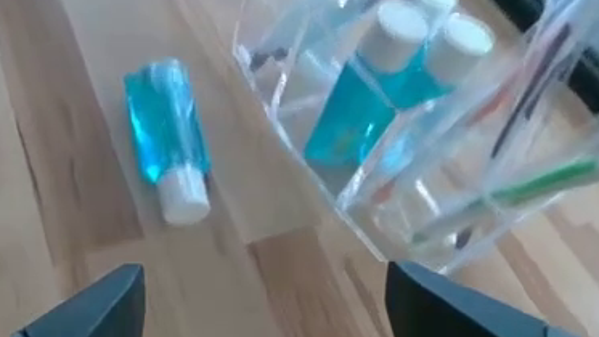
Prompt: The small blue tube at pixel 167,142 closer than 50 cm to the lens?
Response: yes

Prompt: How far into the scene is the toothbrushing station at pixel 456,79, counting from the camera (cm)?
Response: 22.4

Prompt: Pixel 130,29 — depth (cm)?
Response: 31.0

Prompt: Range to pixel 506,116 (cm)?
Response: 22.5

